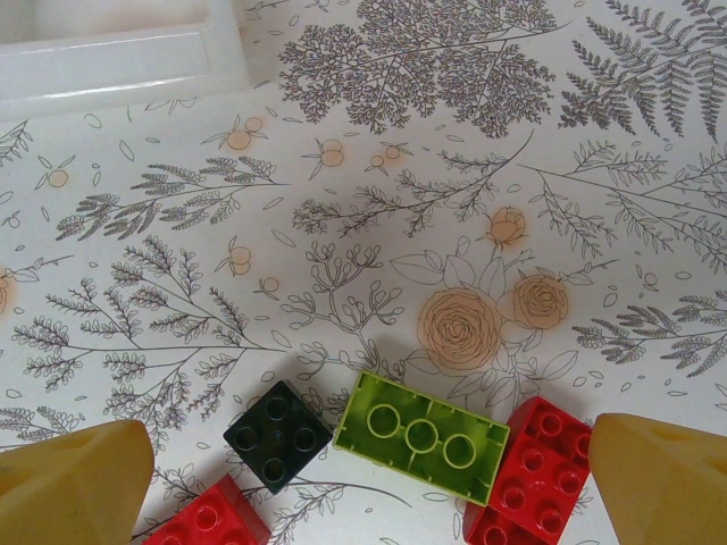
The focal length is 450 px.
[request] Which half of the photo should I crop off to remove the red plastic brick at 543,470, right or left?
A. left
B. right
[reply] B.
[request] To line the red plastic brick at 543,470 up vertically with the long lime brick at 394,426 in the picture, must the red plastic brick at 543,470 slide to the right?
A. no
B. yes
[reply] A.
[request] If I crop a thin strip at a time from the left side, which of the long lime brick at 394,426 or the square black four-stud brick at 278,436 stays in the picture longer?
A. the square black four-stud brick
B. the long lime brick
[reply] B.
